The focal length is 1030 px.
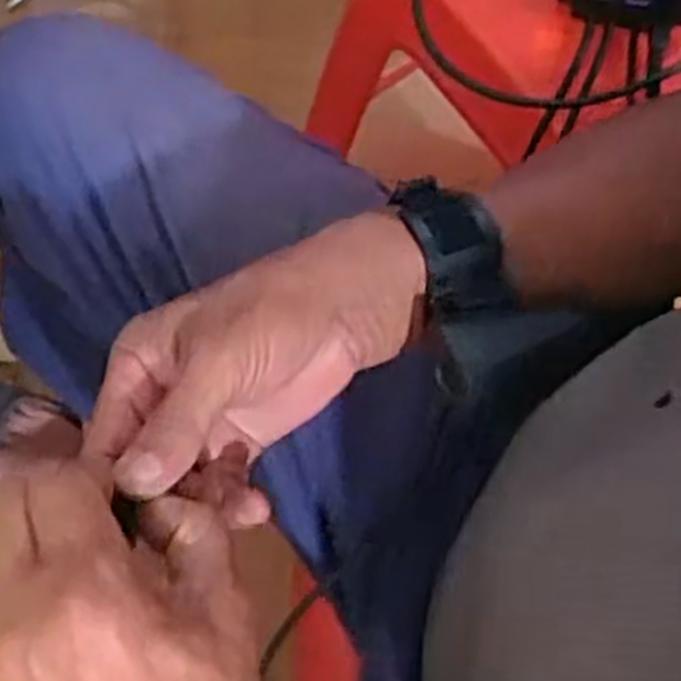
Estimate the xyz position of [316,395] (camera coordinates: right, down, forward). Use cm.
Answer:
(-1.0, 2.1, 41.5)

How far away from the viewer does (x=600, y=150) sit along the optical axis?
447 mm

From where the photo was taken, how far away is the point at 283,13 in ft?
3.494

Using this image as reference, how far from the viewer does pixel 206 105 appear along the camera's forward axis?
528mm

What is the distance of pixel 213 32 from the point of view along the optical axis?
105.2 cm

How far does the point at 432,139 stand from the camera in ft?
3.293

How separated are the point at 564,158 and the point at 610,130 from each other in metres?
0.028

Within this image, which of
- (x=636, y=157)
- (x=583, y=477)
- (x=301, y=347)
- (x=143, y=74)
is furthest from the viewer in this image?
(x=143, y=74)

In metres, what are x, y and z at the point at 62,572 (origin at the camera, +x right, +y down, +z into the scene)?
(-0.078, 0.065, 0.291)

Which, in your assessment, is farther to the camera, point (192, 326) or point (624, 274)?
point (624, 274)

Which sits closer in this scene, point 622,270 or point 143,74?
point 622,270

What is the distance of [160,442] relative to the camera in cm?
36.3

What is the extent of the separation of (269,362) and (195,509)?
0.061m

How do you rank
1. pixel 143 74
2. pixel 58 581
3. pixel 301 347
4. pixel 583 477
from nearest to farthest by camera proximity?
pixel 58 581 → pixel 583 477 → pixel 301 347 → pixel 143 74

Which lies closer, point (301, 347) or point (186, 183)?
point (301, 347)

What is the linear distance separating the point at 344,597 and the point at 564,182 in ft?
0.828

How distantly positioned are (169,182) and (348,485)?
189 mm

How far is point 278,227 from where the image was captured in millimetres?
540

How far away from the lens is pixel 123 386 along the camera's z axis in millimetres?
390

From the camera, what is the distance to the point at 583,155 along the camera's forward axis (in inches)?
17.48

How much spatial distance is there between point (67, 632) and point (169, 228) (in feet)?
0.906

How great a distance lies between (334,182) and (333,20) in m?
0.575

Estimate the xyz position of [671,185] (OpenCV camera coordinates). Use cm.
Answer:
(14.5, -6.9, 45.2)
